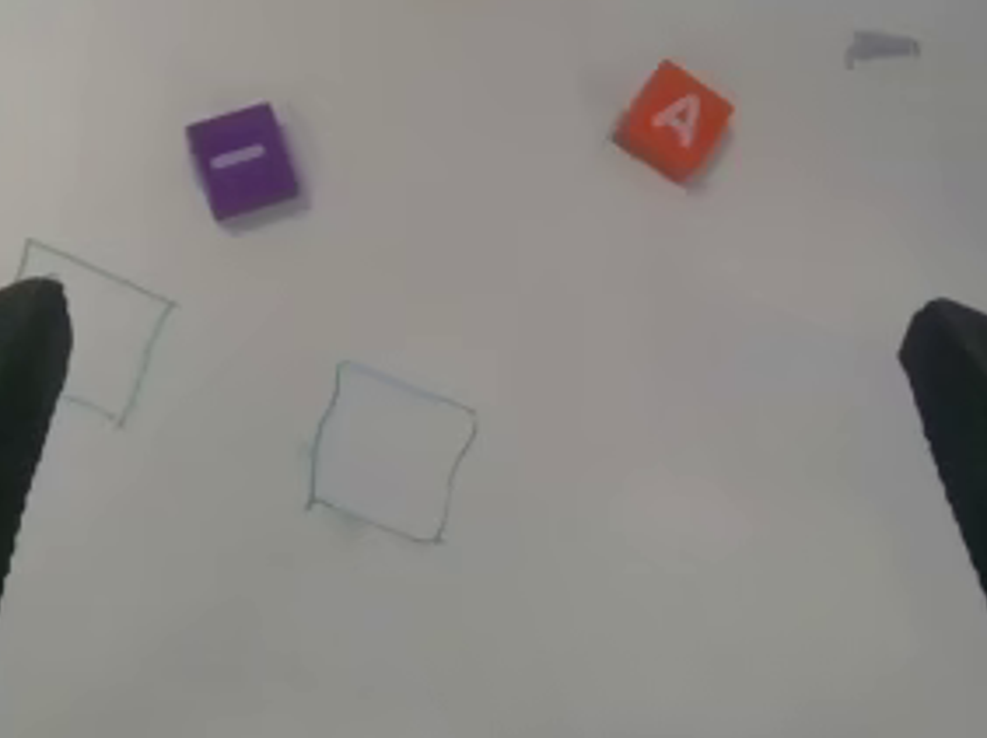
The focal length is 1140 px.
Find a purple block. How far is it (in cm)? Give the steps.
Pixel: (239, 148)
Edges: (227, 114), (258, 207)
Span in the image = sqrt((258 - 227)**2 + (207 - 114)**2) = 98 px
Real span ~ 3.2 cm
Distance = focal length * real span / span in the image = 1140 * 3.2 / 98 = 37.2 cm
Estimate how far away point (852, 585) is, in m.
0.394
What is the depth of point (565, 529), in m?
0.385
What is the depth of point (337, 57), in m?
0.394
